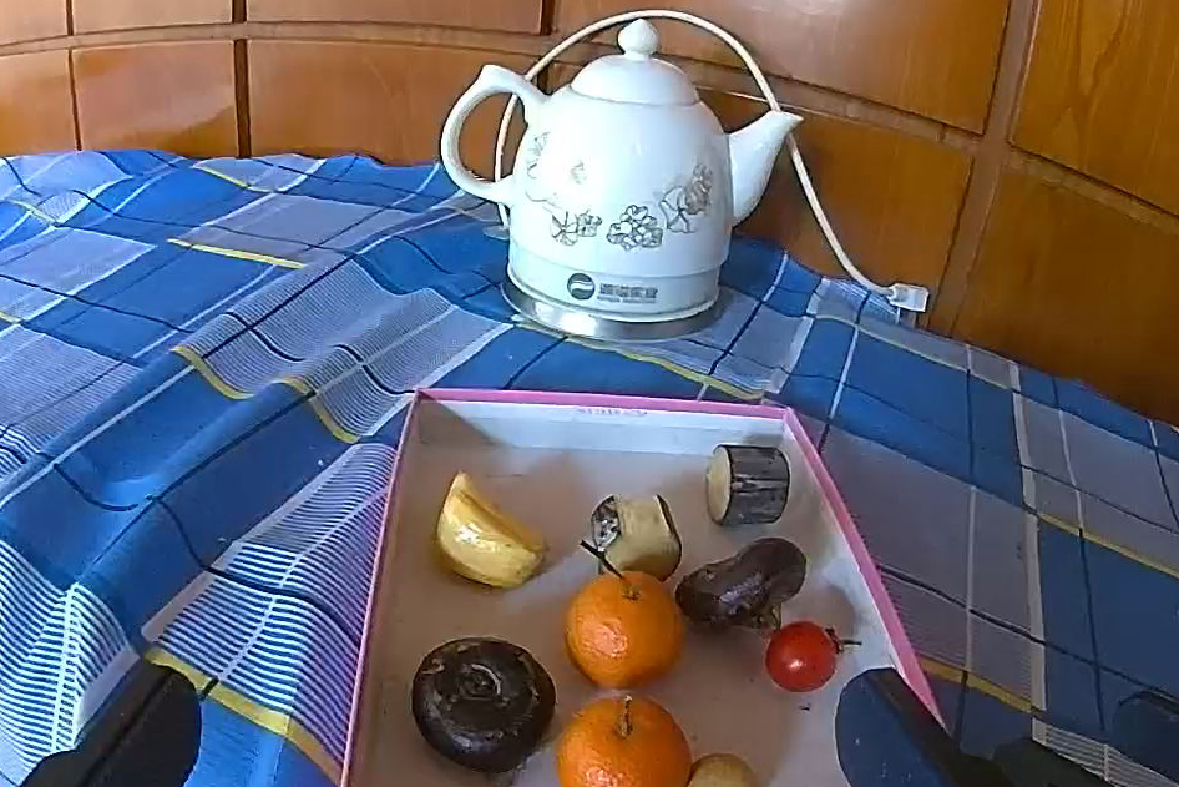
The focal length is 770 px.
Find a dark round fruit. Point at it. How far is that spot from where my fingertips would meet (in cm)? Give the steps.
Where the fingertips would meet: pixel (515, 645), depth ~ 13.1 cm
Dark round fruit: pixel (484, 699), depth ~ 22.7 cm
Forward = object depth - fingertip depth = 22.7 - 13.1 = 9.6 cm
Right of the fingertips ~ -1.0 cm
Down from the fingertips ~ 4.3 cm
Total distance = sqrt(forward**2 + right**2 + down**2) = sqrt(9.6**2 + (-1.0)**2 + 4.3**2) = 10.6 cm
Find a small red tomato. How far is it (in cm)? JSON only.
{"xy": [803, 654], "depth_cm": 25.1}
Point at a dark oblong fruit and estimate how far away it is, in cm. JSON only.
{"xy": [740, 591], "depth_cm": 25.5}
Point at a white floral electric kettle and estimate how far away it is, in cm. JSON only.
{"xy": [630, 186], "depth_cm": 43.3}
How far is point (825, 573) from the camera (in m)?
0.307
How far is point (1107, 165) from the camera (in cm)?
43.4
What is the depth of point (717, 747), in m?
0.240
